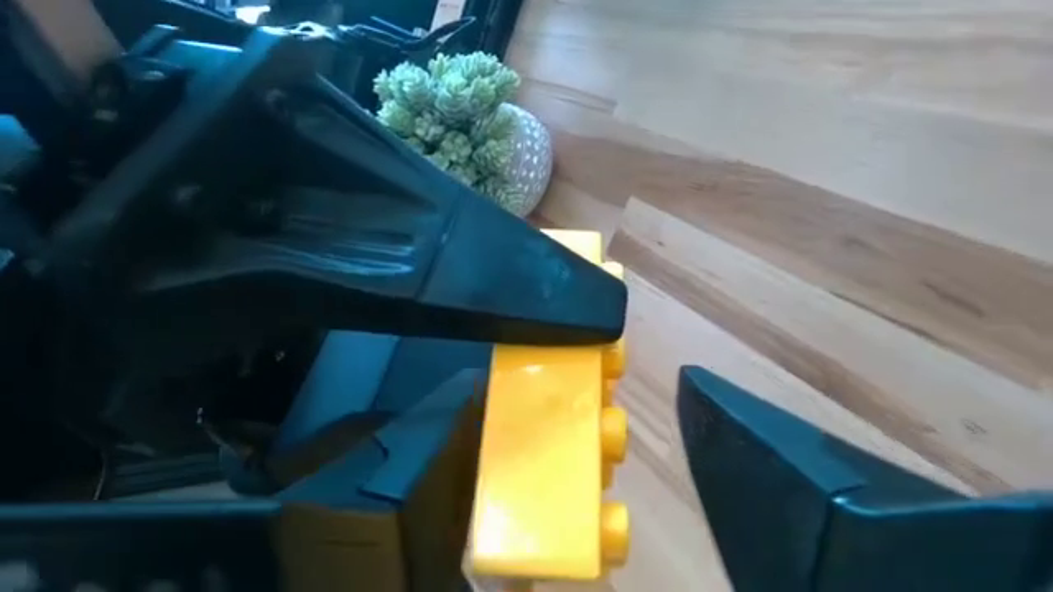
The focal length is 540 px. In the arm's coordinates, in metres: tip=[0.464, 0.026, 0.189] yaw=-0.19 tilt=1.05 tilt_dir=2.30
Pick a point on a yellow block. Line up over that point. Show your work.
Yellow block: at (543, 469)
Going straight down, the gripper lands at: (937, 397)
Error right in the image: about 0.014 m, after correcting for the viewing angle (in raw pixels, the point is left of the landing spot)
Error up in the image: about -0.013 m
Image right, in the arm's axes = (cos(yaw), sin(yaw)) = (cos(-0.19), sin(-0.19)) = (0.982, -0.189)
Image up, in the arm's axes = (-sin(yaw), cos(yaw)) = (0.189, 0.982)
Move = error right * image right + error up * image up = 0.014 * (0.982, -0.189) + (-0.013) * (0.189, 0.982) = (0.011, -0.015) m
Goal = tip + move = (0.464, 0.026) + (0.011, -0.015) = (0.475, 0.011) m
Length of the move = sqrt(0.011^2 + (-0.015)^2) = 0.019 m
Lined up already (within 0.02 m)? 0.019 < 0.02, so yes
